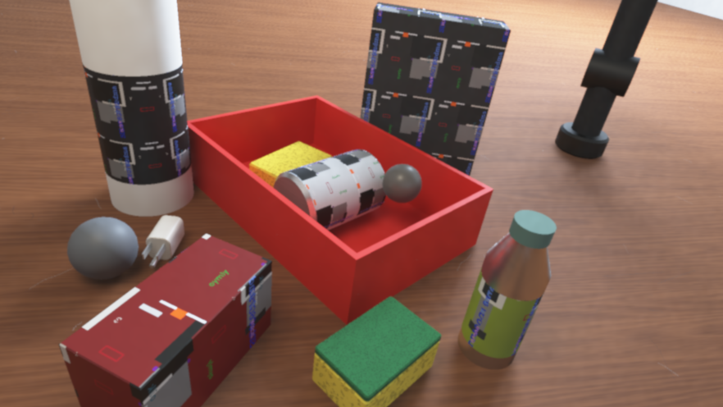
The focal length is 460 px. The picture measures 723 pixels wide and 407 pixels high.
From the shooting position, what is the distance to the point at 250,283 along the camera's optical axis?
0.334 m

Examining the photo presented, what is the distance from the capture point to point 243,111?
58.2 cm

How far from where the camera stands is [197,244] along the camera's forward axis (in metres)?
0.360

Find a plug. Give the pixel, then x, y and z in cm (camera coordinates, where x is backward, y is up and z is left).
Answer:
[164, 239], at (-43.3, -3.4, 18.5)

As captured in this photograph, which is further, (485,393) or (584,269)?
(584,269)

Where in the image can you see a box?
(173,331)

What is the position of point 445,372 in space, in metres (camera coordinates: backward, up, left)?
(-0.375, -0.138, -0.069)

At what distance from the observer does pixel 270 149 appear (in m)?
0.639

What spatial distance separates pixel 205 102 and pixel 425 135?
15.33 inches

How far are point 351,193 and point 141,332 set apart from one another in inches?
9.86

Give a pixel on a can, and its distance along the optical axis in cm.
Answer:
(335, 187), 47.0 cm

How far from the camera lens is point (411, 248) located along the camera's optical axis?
422 mm

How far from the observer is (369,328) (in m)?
0.355

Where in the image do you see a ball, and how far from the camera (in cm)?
(402, 183), 48.0 cm

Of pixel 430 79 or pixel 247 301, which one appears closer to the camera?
pixel 247 301

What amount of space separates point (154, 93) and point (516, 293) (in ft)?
1.204

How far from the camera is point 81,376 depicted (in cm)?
28.0

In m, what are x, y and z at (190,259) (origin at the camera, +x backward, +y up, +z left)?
(-0.345, -0.042, 0.128)

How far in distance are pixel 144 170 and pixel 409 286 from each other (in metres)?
0.294

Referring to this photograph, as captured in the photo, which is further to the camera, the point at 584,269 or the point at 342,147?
the point at 342,147

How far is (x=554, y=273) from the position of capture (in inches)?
19.74
